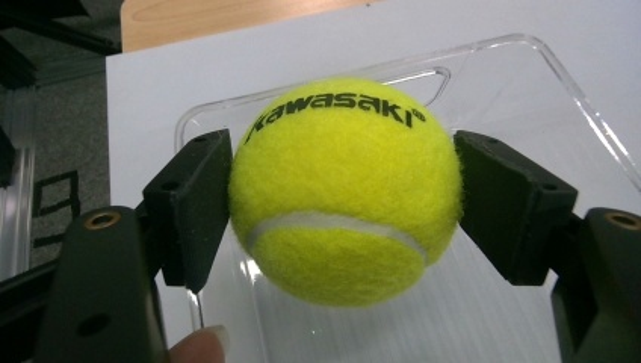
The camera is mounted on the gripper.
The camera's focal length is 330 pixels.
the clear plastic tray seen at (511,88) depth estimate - 8.5 inches
